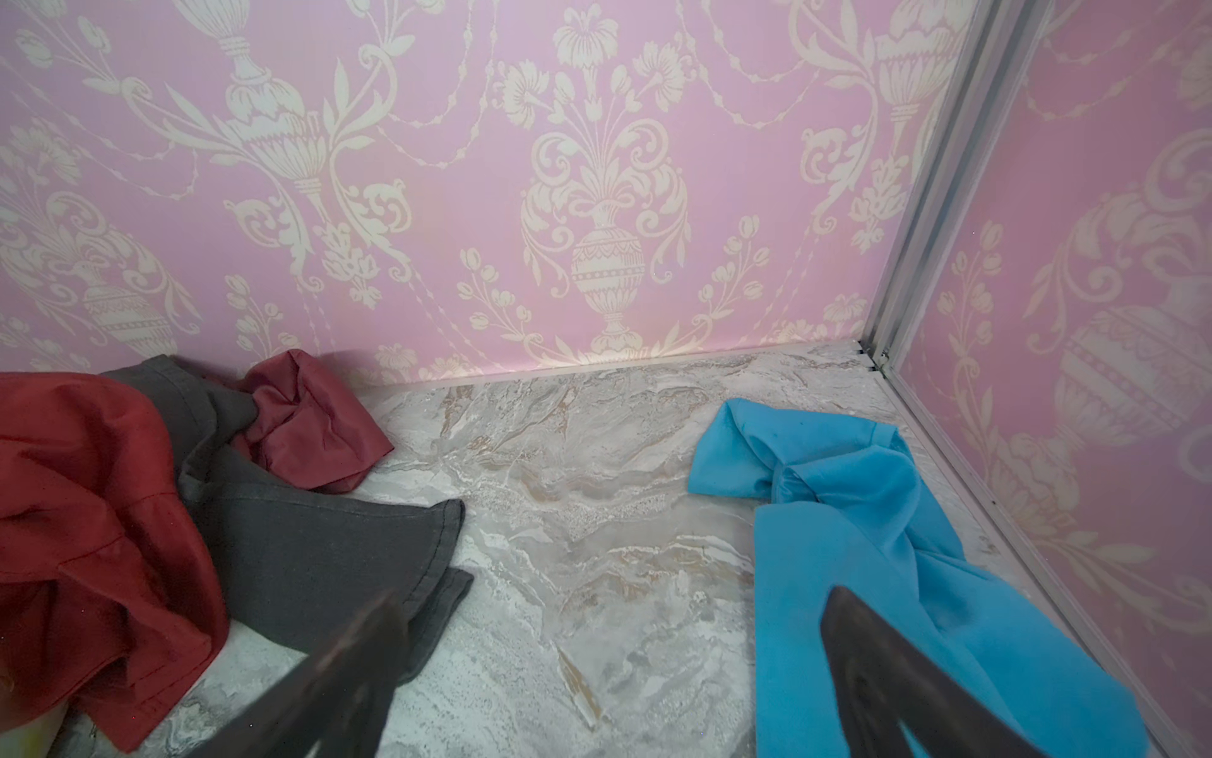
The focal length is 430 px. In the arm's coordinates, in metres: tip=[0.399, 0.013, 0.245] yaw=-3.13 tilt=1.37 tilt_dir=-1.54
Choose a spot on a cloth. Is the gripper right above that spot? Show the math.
Cloth: pixel (853, 525)
Where the gripper would land: below the picture
Error right in the picture ≈ 0.146 m
Error up in the picture ≈ 0.114 m
Picture right, in the arm's axes = (cos(yaw), sin(yaw)) = (cos(-3.13), sin(-3.13)) = (-1.000, -0.012)
Picture up, in the arm's axes = (-sin(yaw), cos(yaw)) = (0.012, -1.000)
Move = error right × picture right + error up × picture up = 0.146 × (-1.000, -0.012) + 0.114 × (0.012, -1.000) = (-0.145, -0.116) m
Target = tip + move = (0.399, 0.013) + (-0.145, -0.116) = (0.254, -0.103) m
Distance to move = √((-0.145)² + (-0.116)²) = 0.186 m
Lined up (within 0.02 m)? 0.186 ≥ 0.02, so no
